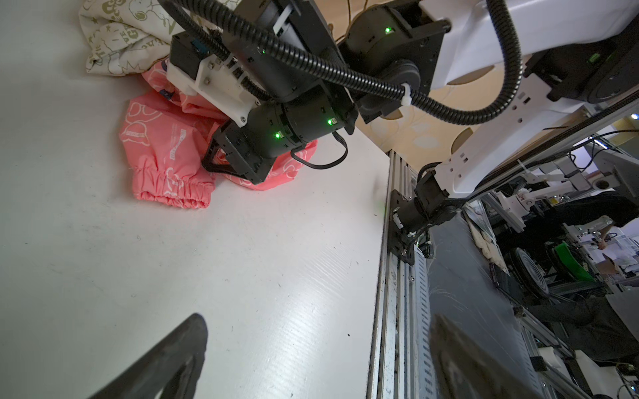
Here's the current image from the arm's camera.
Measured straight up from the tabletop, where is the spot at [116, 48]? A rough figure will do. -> 0.05 m.
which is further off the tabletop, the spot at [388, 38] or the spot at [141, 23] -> The spot at [388, 38].
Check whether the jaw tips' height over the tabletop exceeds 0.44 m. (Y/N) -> N.
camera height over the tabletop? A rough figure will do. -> 0.27 m.
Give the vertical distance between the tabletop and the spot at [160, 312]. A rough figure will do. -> 0.00 m.
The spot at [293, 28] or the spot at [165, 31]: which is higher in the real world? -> The spot at [293, 28].
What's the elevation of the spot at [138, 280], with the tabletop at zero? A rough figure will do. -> 0.00 m.
